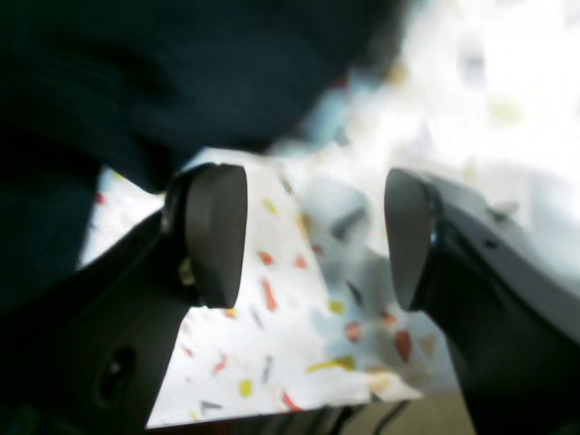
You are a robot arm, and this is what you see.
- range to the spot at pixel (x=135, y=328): 72 mm.
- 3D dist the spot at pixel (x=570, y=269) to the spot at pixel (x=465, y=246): 60 mm.
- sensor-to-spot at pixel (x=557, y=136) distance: 96 mm.
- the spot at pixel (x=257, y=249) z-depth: 172 mm.
